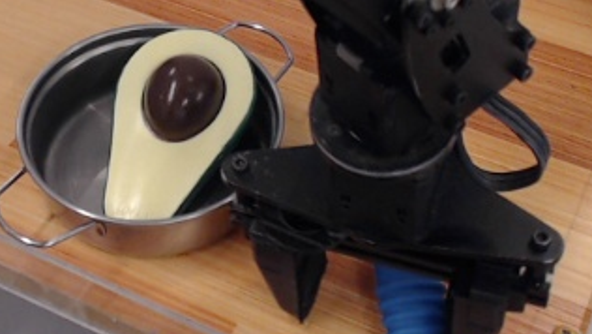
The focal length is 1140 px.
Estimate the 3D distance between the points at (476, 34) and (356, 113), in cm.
4.2
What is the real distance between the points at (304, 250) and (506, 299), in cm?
6.4
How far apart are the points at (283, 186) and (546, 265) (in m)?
0.08
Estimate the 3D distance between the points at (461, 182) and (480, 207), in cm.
1.0
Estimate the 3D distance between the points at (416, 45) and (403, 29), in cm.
0.6
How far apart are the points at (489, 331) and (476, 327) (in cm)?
0.4
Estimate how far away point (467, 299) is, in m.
0.33
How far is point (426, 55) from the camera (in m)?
0.25
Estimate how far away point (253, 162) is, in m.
0.35
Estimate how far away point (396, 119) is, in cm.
28.0
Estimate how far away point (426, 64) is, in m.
0.26
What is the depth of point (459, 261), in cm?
34.3
